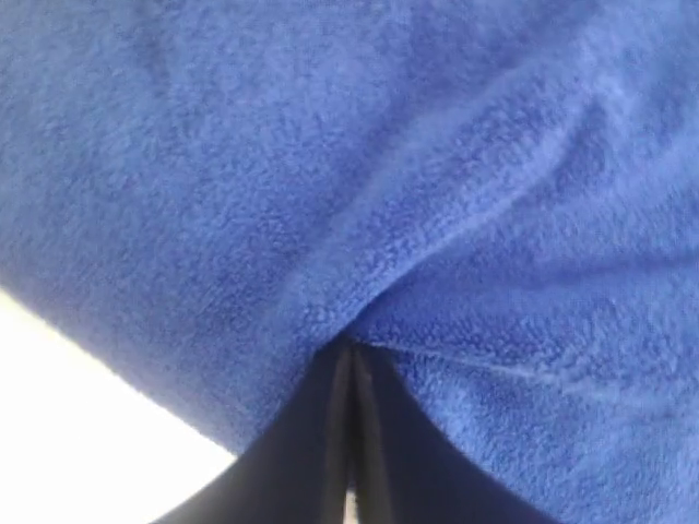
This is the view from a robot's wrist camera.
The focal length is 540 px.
Relative to the camera, is the surface at (71, 449) farther off than the surface at (348, 469)? (yes/no)
Answer:
Yes.
How far does the camera sit from the surface at (447, 104), in cm?
Answer:
11.8
At what distance from the camera does the surface at (571, 403) appear, in cm?
Answer:
12.3
